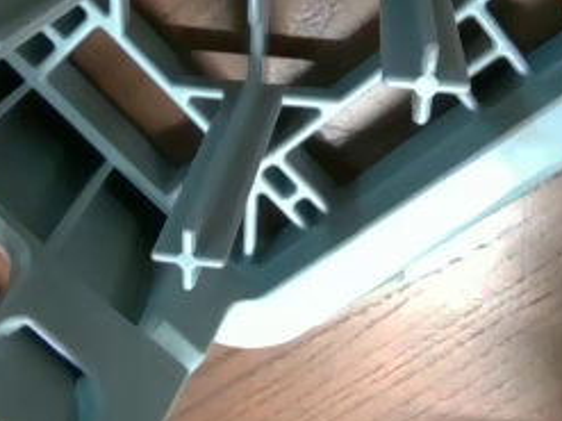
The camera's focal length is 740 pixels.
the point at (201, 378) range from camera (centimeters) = 28.0
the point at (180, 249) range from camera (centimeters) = 13.1
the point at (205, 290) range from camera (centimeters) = 20.9
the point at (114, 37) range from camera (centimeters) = 19.3
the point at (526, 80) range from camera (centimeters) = 18.6
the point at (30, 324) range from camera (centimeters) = 16.4
